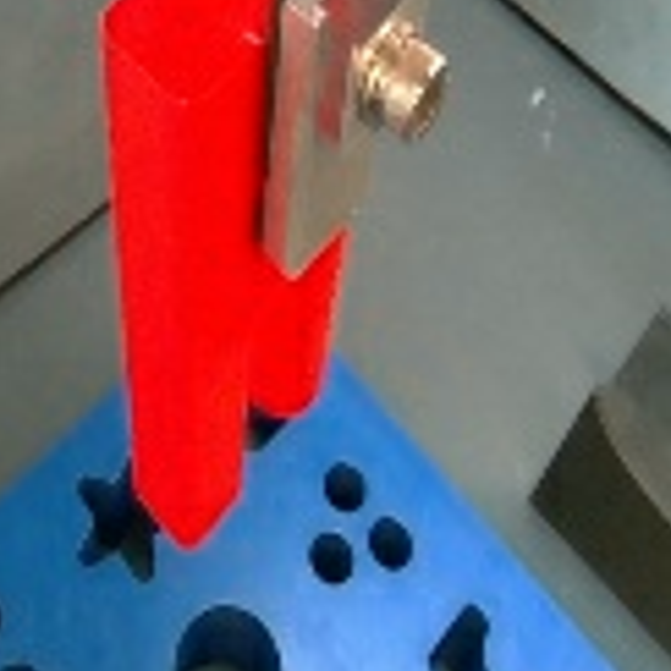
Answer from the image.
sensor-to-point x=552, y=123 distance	58.8 cm
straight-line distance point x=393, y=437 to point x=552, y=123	26.0 cm
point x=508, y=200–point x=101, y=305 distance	25.3 cm
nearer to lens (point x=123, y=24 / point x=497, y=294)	Point x=123, y=24
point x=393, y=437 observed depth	40.0 cm
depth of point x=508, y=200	55.0 cm
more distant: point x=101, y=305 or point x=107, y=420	Point x=101, y=305
